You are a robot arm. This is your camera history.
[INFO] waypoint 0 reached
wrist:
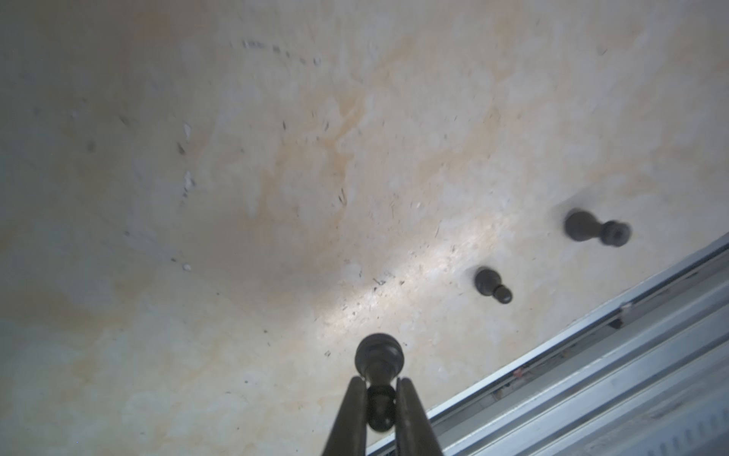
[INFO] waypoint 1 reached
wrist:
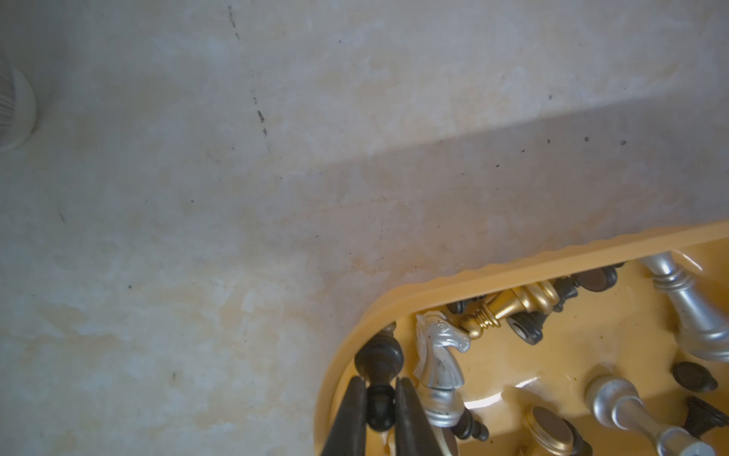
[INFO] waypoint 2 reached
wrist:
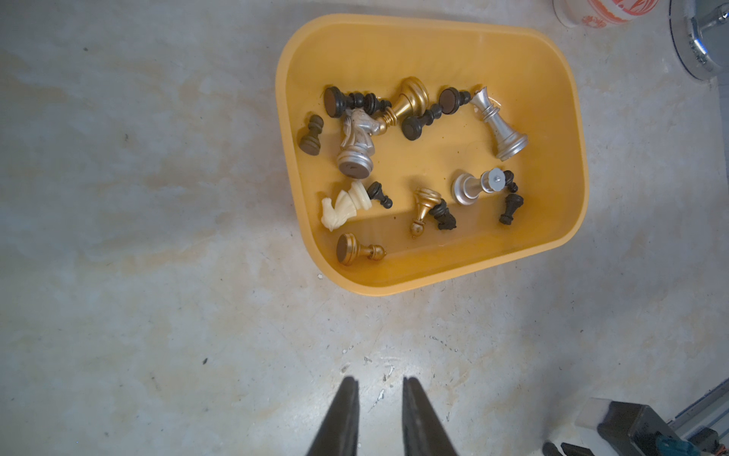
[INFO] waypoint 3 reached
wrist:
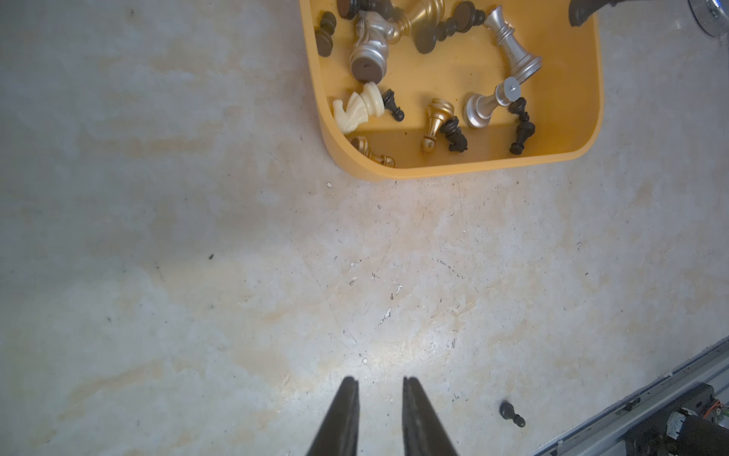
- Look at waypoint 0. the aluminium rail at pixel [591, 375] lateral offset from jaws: right: 16 centimeters
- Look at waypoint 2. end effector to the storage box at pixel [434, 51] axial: 17 centimeters
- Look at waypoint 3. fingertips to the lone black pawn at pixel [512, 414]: 25 centimeters
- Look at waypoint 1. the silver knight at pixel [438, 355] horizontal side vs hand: right
